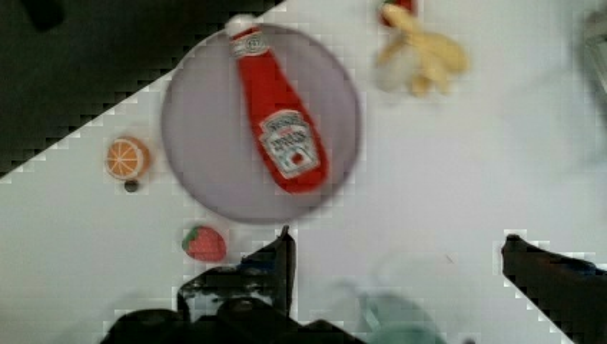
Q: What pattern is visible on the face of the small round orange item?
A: Radiating citrus segments
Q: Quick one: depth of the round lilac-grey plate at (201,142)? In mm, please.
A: 548 mm
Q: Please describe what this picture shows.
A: The picture shows a red ketchup bottle lying on a round greyish plate on a white surface, with small food-like items nearby and dark gripper parts at the edges.
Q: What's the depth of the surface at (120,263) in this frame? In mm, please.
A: 558 mm
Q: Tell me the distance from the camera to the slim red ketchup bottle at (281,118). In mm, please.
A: 505 mm
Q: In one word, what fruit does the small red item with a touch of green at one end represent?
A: Strawberry
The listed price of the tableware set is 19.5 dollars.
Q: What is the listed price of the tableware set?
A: The listed price of the tableware set is 19.5 dollars.
